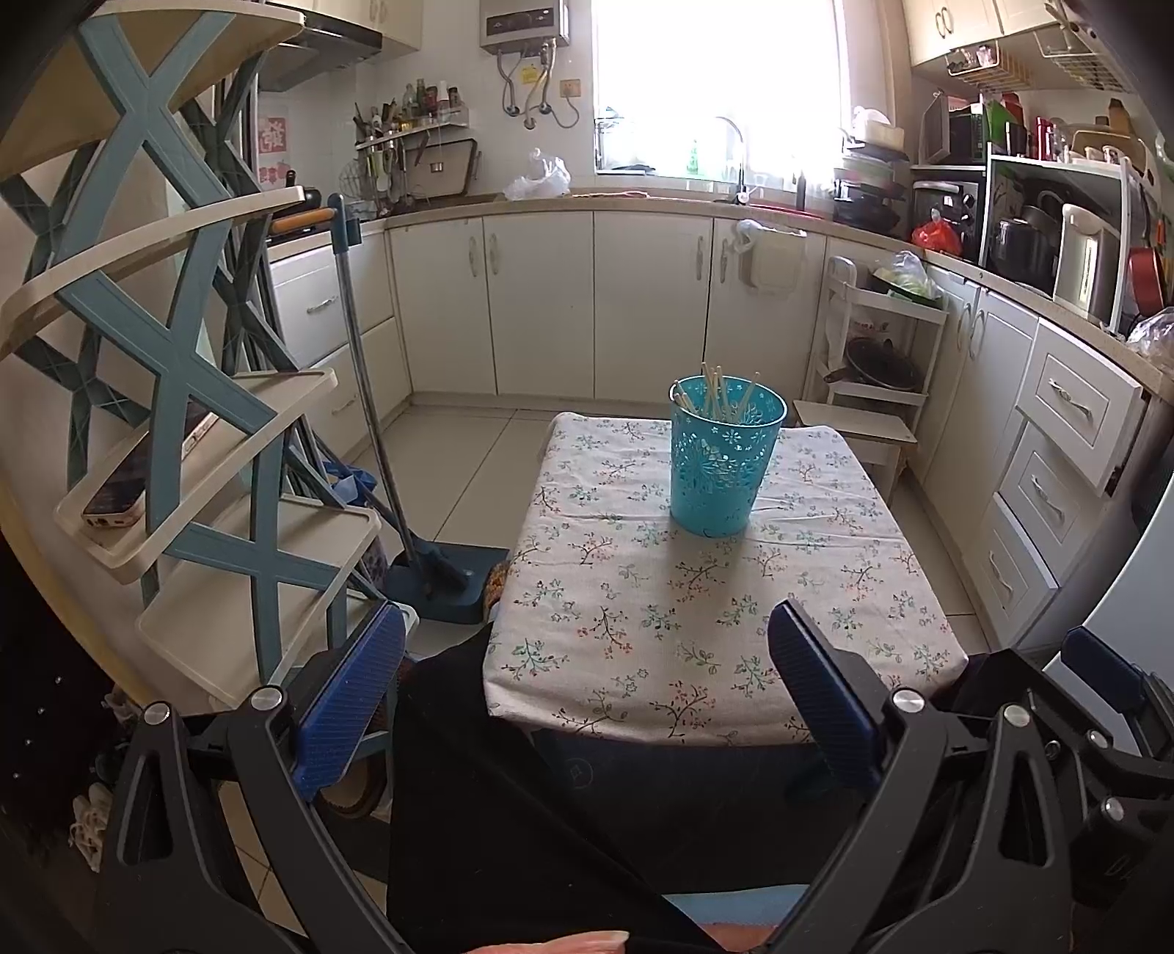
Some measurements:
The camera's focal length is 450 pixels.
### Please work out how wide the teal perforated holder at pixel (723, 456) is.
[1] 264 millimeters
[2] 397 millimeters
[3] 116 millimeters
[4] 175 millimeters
[3]

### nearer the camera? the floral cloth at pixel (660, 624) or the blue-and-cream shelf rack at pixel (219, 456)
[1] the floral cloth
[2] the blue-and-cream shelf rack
[2]

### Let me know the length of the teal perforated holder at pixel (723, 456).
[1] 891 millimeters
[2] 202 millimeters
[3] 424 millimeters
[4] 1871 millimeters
[2]

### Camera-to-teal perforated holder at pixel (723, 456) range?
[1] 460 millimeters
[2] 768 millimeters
[1]

